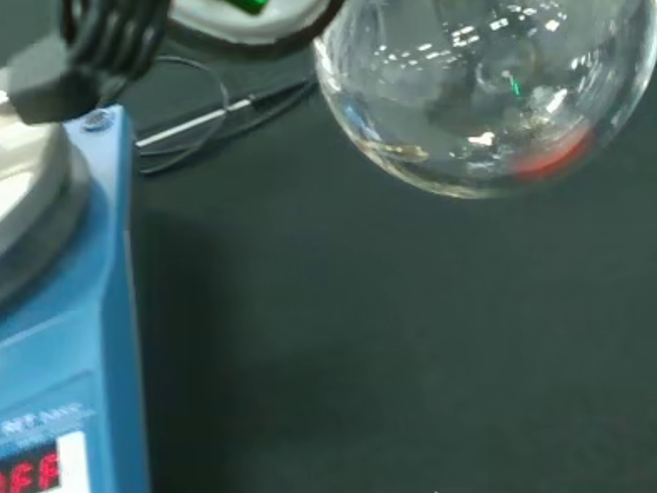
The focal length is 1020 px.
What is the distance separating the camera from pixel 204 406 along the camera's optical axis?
0.396m

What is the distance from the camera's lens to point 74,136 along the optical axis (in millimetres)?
465

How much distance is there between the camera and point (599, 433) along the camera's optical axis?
332mm

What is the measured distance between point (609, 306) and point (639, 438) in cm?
6.2

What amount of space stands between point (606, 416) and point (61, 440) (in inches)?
7.04

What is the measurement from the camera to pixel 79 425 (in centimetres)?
33.3

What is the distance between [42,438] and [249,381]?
91 mm

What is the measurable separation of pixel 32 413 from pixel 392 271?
0.157m

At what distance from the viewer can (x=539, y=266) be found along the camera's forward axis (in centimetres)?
40.1

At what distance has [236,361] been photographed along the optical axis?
41.0cm

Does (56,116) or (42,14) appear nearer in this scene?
(56,116)

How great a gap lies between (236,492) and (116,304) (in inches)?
3.20

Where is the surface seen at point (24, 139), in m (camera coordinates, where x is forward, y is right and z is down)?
(0.401, -0.118, -0.042)

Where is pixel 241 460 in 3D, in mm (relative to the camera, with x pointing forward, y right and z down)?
(369, -32, 78)

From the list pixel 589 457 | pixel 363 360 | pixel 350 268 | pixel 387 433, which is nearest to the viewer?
pixel 589 457

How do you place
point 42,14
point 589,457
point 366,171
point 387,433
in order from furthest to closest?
point 42,14 → point 366,171 → point 387,433 → point 589,457

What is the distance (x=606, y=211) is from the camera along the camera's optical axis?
413 millimetres

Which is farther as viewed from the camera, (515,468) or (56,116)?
(56,116)

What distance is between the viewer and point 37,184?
38.1 cm

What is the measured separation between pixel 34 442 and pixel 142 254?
0.435 ft

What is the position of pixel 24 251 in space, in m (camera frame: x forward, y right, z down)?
(0.378, -0.112, 0.002)

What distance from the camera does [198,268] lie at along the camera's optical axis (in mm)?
466

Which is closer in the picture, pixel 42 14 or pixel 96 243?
pixel 96 243
